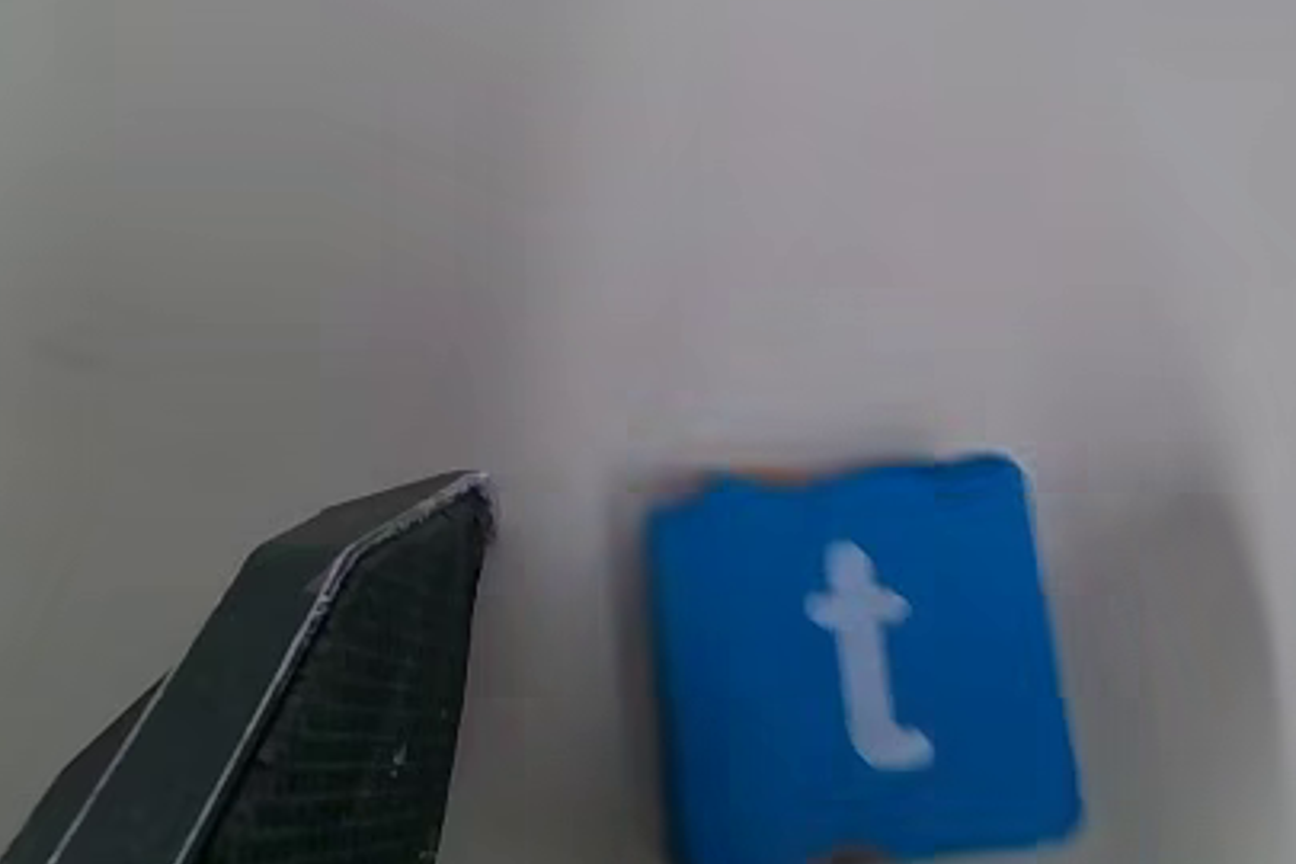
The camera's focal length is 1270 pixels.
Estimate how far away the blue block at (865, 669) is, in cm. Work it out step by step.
True span ≈ 3.0 cm
Edges: (659, 691), (1051, 651)
Apparent span = √((1051 - 659)² + (691 - 651)²) = 394 px
Depth = focal length × true span / apparent span = 1270 × 3.0 / 394 = 9.7 cm
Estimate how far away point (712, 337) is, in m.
0.113
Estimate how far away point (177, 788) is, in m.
0.060
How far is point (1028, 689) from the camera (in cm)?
9.5
